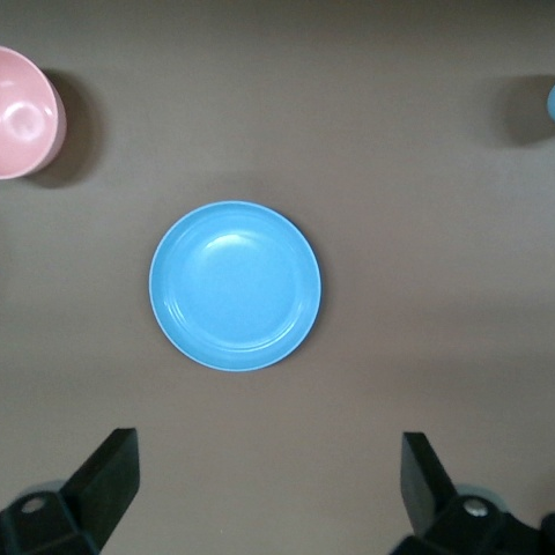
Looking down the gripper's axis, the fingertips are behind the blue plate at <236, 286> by 37.5 cm.
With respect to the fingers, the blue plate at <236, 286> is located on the left.
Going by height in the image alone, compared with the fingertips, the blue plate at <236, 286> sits higher.
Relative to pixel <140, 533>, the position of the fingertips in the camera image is higher.
